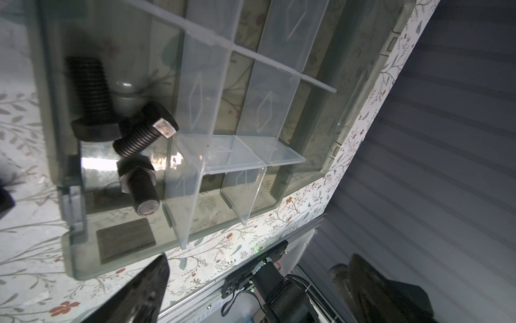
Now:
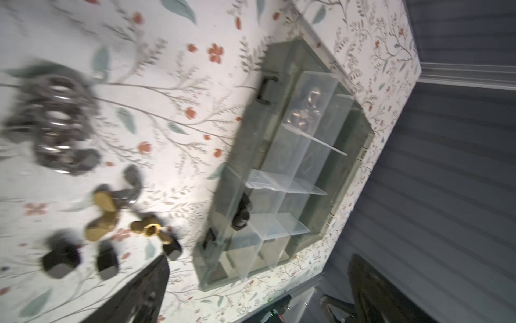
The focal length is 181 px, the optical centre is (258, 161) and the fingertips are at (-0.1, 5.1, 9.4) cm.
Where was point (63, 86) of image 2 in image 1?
out of view
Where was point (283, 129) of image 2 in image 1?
out of view
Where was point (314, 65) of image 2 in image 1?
out of view
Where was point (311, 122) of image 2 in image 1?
out of view
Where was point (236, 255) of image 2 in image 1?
[174, 208]
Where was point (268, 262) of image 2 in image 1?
[239, 212]
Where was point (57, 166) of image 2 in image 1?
out of view
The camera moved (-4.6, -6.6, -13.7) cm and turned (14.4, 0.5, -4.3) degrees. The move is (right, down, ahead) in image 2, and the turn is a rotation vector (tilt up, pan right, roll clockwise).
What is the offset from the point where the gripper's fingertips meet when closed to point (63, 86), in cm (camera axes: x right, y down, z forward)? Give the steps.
Match in image 1: out of view, so can't triangulate
Estimated depth ≈ 12.3 cm
Right of the camera ≈ -13.2 cm
Down from the camera ≈ -4.8 cm
From the fingertips = (right, down, depth) - fingertips = (-13.2, -4.8, 12.3) - (-0.1, 5.1, 9.4) = (-13.1, -9.9, 2.9) cm
Between the fingers? no
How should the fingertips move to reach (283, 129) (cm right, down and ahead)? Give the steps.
Match in image 1: out of view, so can't triangulate
Estimated depth ≈ 25.3 cm
Right of the camera ≈ 3.6 cm
Down from the camera ≈ -4.2 cm
From the fingertips = (right, down, depth) - fingertips = (3.6, -4.2, 25.3) - (-0.1, 5.1, 9.4) = (3.7, -9.3, 15.9) cm
Between the fingers? no
